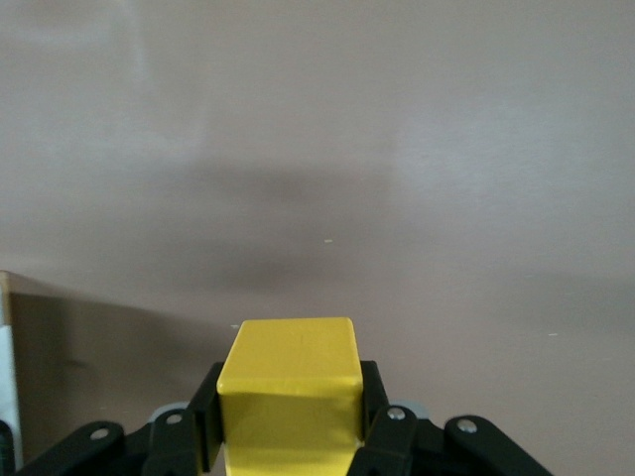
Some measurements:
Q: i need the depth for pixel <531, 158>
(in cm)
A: About 37.2 centimetres.
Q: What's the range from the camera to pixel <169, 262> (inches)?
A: Roughly 17.9 inches.
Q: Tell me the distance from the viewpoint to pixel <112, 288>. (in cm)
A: 47.2 centimetres or so.
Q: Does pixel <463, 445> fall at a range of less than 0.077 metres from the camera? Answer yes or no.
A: no
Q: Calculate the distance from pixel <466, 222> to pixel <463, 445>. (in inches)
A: Estimated: 12.7 inches.
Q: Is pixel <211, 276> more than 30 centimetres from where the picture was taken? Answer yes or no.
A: yes
